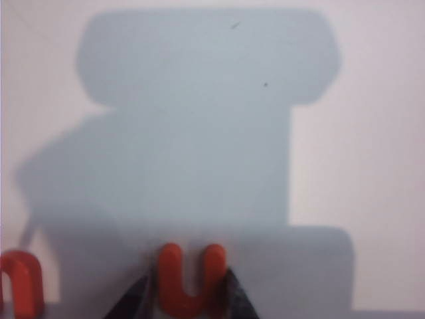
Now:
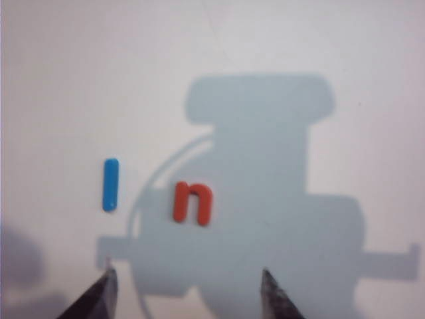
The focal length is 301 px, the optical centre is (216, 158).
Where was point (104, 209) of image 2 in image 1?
out of view
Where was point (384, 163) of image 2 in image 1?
[324, 177]
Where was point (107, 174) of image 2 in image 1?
out of view
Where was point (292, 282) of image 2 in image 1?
out of view
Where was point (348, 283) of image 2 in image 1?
out of view
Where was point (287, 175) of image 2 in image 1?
[166, 217]
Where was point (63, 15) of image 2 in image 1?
out of view
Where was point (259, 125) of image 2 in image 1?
[104, 134]
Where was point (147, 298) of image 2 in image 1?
out of view
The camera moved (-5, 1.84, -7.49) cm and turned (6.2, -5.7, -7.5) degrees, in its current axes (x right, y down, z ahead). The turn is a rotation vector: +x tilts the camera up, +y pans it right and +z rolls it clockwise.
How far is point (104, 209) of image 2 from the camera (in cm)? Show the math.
Match in image 1: out of view, so can't triangulate
Depth ≈ 18.3 cm
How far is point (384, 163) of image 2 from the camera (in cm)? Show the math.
Match in image 1: (324, 177)
Lens distortion: small
Corrected for the turn = (324, 177) rotated by (-6.2, 5.7, 7.5) degrees = (355, 228)
Disparity in y = 228 − 163 = 65 px
Pixels from centre = 228 − 158 = 70 px
Depth = (focal length × move down − pixels from centre × move ahead) / disparity = (301 × 1.84 − 70 × (-7.49)) / 65 = (553.84 − (-524.3)) / 65 = 1078.14 / 65 = 16.6 cm
